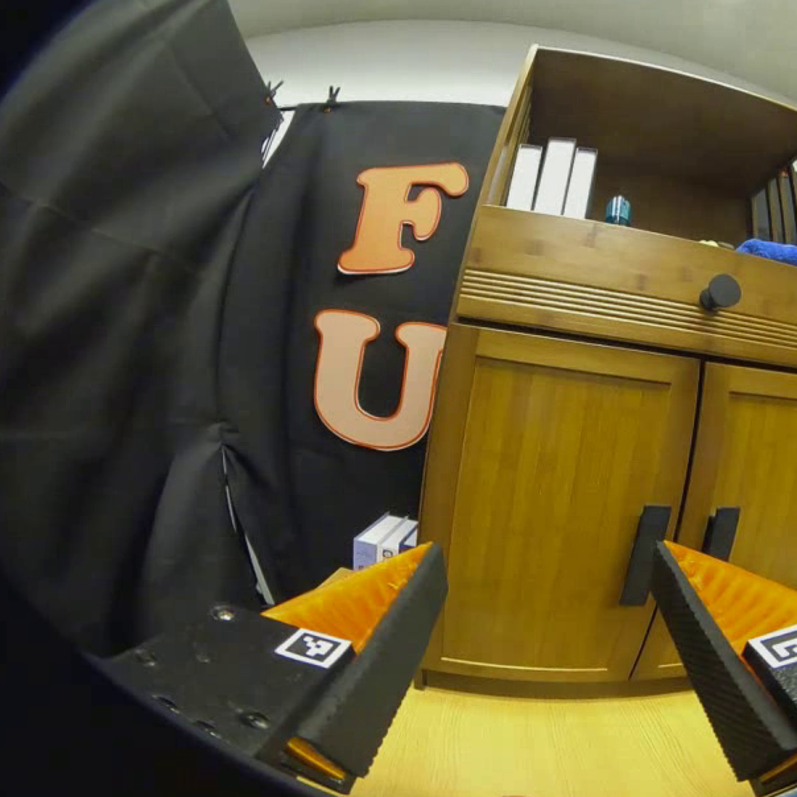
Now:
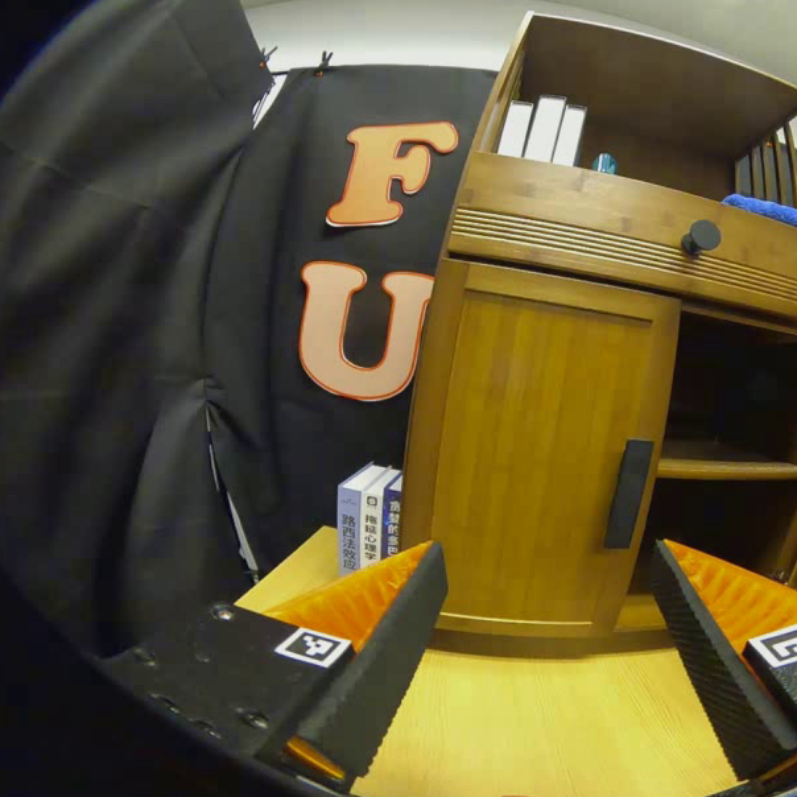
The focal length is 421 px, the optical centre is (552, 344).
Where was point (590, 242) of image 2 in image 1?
[604, 302]
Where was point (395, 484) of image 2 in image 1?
[410, 538]
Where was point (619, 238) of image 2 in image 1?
[634, 297]
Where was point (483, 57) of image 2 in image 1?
[490, 92]
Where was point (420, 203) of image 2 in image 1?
[431, 250]
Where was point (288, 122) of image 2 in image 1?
[297, 161]
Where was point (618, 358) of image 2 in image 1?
[634, 422]
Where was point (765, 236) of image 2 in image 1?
[786, 285]
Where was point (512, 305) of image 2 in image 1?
[525, 371]
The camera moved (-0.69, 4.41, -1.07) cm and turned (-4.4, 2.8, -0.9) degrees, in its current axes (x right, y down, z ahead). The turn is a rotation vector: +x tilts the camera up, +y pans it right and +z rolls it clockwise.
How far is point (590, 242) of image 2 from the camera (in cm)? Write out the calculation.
Match in image 1: (604, 302)
Lens distortion: too large to triangulate
Depth by eye ~ 45.4 cm
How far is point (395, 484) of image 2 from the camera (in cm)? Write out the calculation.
Match in image 1: (410, 538)
Lens distortion: too large to triangulate
Depth by eye ~ 55.0 cm
